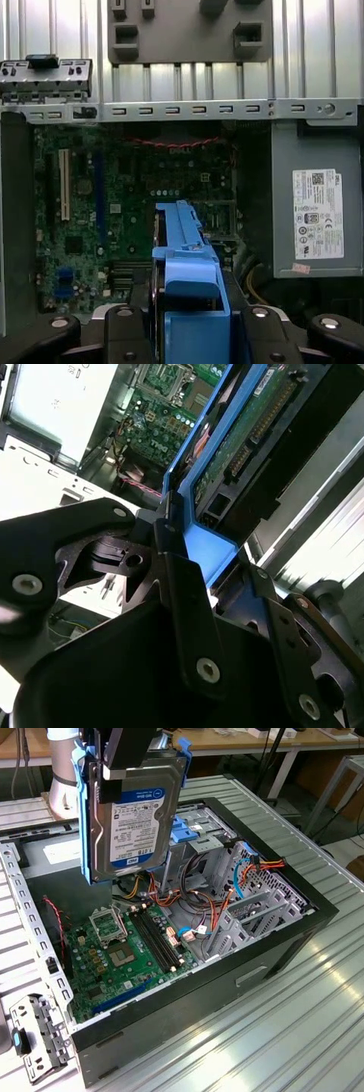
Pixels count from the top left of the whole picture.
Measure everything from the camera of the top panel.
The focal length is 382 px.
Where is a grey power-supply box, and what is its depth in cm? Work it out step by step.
Location: (317, 203)
Opposite edges: (317, 137), (319, 277)
Span in the image = sqrt((319 - 317)^2 + (277 - 137)^2) = 140 px
Real span ≈ 12.1 cm
Depth = focal length * real span / span in the image = 382 * 12.1 / 140 = 33.0 cm
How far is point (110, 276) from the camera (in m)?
0.464
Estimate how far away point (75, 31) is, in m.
0.484
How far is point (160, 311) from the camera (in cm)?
12.5
